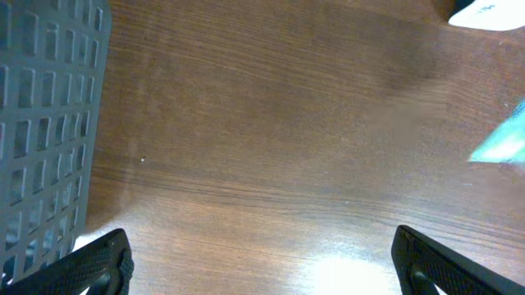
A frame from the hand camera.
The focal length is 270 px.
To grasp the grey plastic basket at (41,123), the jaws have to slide left.
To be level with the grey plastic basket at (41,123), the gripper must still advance 0.136 metres.
